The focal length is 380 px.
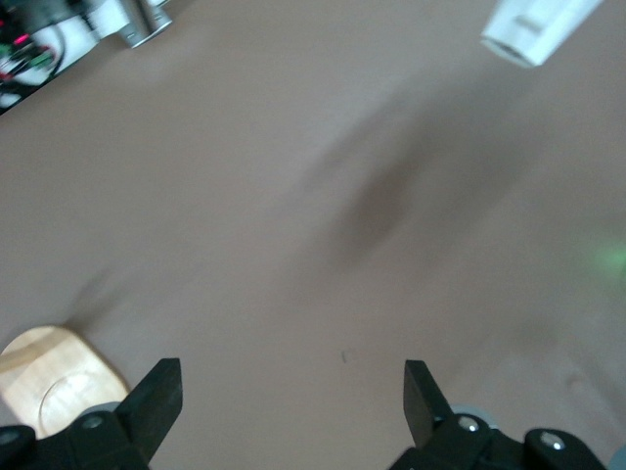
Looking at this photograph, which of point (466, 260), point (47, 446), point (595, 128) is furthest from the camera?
point (595, 128)

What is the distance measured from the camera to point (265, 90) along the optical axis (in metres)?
0.687

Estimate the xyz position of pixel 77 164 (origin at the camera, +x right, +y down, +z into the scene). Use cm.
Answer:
(-39.6, -12.3, 62.4)

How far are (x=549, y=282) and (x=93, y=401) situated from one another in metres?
0.841

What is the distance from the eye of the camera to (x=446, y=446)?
0.314ft

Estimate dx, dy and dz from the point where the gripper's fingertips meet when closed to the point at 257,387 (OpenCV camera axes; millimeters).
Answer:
(-88, 187, 473)

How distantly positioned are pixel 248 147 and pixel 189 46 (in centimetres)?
21.1

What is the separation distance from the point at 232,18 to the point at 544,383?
904mm

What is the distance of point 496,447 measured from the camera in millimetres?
100

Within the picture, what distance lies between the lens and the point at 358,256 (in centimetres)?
68.6

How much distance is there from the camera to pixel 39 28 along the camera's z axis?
63.2 centimetres

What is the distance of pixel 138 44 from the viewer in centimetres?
65.6

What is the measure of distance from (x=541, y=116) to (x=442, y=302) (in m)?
0.442

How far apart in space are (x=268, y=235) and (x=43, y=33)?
19.93 inches

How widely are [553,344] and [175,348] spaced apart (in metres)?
0.703

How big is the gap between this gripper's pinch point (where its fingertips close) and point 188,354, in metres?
0.518

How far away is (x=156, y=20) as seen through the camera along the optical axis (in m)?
0.633

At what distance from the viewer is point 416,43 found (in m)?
0.746

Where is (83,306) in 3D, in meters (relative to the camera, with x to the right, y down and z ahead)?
(-0.374, 0.109, 0.606)

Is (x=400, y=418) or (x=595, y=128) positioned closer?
(x=400, y=418)

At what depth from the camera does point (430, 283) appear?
70.4 cm

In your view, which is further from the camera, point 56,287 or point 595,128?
point 595,128

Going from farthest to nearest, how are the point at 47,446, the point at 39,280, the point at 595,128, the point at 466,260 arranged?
the point at 595,128, the point at 466,260, the point at 39,280, the point at 47,446

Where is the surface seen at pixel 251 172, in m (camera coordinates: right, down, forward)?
(-0.113, -0.117, 0.669)

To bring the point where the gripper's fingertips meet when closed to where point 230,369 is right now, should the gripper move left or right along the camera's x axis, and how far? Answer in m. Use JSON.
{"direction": "left", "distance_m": 0.133}

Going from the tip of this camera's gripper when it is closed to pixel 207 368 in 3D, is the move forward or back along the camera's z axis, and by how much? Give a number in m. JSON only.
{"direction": "forward", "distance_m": 0.463}

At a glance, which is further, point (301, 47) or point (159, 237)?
point (301, 47)
